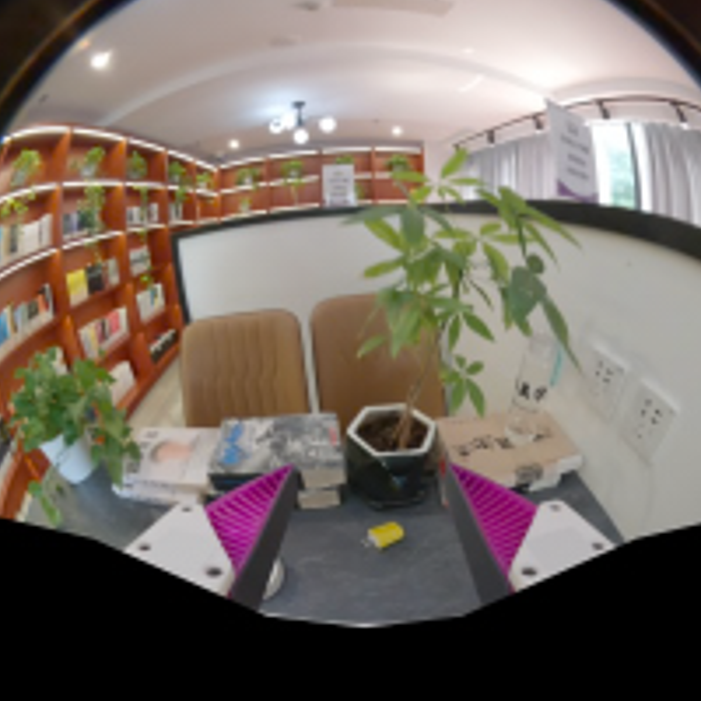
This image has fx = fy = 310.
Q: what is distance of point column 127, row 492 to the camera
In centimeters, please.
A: Its depth is about 39.9 cm.
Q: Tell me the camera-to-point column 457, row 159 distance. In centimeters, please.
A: Roughly 27.3 cm.
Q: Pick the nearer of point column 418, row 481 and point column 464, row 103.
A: Going with point column 418, row 481.
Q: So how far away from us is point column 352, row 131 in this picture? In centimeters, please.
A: Maybe 323.2 cm.
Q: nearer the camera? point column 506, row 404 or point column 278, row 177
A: Pretty sure it's point column 506, row 404.
